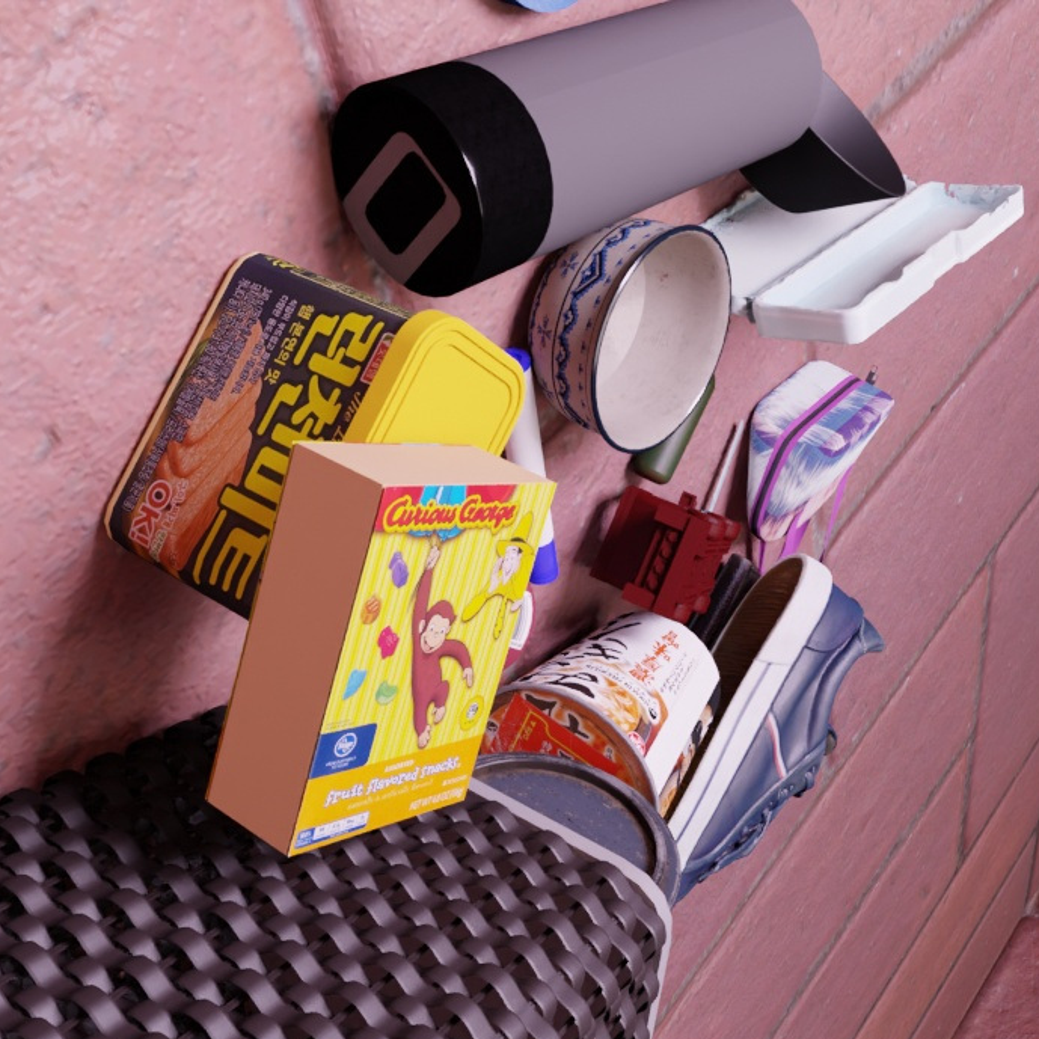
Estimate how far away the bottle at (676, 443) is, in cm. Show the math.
Opposite edges: (715, 383), (629, 471)
Actual span parallel to the image plane ≈ 7.2 cm
Span in pixels = √((715 − 629)² + (471 − 383)²) = 123 px
Focal length ≈ 1380 px
Distance from the camera = focal length × actual span ÷ span in pixels = 1380 × 7.2 ÷ 123 = 80.8 cm
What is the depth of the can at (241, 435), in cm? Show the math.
Opposite edges: (397, 307), (238, 615)
Actual span parallel to the image plane ≈ 12.9 cm
Span in pixels = √((397 − 238)² + (615 − 307)²) = 347 px
Distance from the camera = focal length × actual span ÷ span in pixels = 1380 × 12.9 ÷ 347 = 51.3 cm
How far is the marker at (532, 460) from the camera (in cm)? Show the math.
Opposite edges: (509, 348), (543, 586)
Actual span parallel to the image plane ≈ 12.3 cm
Span in pixels = √((543 − 509)² + (586 − 348)²) = 240 px
Distance from the camera = focal length × actual span ÷ span in pixels = 1380 × 12.3 ÷ 240 = 70.7 cm
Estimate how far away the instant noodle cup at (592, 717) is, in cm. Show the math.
Opposite edges: (502, 688), (694, 757)
Actual span parallel to the image plane ≈ 11.8 cm
Span in pixels = √((694 − 502)² + (757 − 688)²) = 204 px
Distance from the camera = focal length × actual span ÷ span in pixels = 1380 × 11.8 ÷ 204 = 79.8 cm
